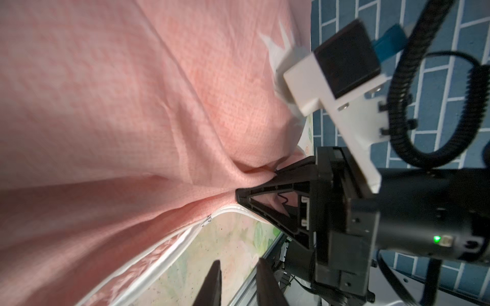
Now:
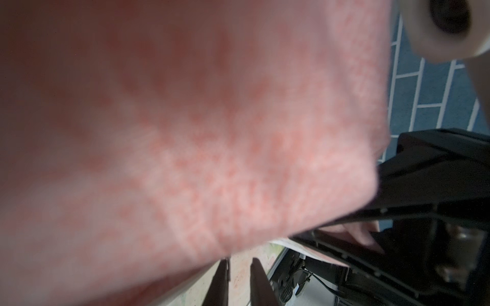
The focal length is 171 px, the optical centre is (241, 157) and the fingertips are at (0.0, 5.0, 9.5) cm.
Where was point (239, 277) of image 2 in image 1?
[227, 270]
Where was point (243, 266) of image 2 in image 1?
[231, 260]
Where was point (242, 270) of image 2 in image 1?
[230, 264]
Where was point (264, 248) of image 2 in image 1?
[248, 248]
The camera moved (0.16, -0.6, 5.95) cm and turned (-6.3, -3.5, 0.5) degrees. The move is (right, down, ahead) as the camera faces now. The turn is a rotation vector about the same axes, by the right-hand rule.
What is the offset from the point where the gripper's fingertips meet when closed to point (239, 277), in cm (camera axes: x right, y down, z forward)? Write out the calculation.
Same point in image 1: (227, 270)
Lens distortion: small
Without the rotation = (227, 270) rotated by (6.3, 3.5, -0.5) degrees = (239, 245)
Disparity in y = 245 - 277 = -32 px
Pixels from centre = 245 - 157 = 88 px
Depth = (focal length × move down - pixels from centre × move ahead) / disparity = (171 × (-0.6) - 88 × 5.95) / (-32) = (-102.6 - 523.6) / (-32) = -626.2 / (-32) = 19.6 cm
Right of the camera ≈ -0.3 cm
Down from the camera ≈ 12.8 cm
From the fingertips = (right, down, depth) - fingertips = (-0.3, 12.8, 19.6) - (0.0, 5.0, 9.5) = (-0.3, 7.8, 10.1) cm
Between the fingers? no
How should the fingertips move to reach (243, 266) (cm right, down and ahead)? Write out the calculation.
Same point in image 1: (231, 260)
Lens distortion: small
Without the rotation = (231, 260) rotated by (6.3, 3.5, -0.5) degrees = (243, 236)
Disparity in y = 236 - 266 = -30 px
Pixels from centre = 236 - 157 = 79 px
Depth = (focal length × move down - pixels from centre × move ahead) / disparity = (171 × (-0.6) - 79 × 5.95) / (-30) = (-102.6 - 470.05) / (-30) = -572.65 / (-30) = 19.1 cm
Right of the camera ≈ 0.2 cm
Down from the camera ≈ 11.3 cm
From the fingertips = (right, down, depth) - fingertips = (0.2, 11.3, 19.1) - (0.0, 5.0, 9.5) = (0.2, 6.3, 9.6) cm
Between the fingers? no
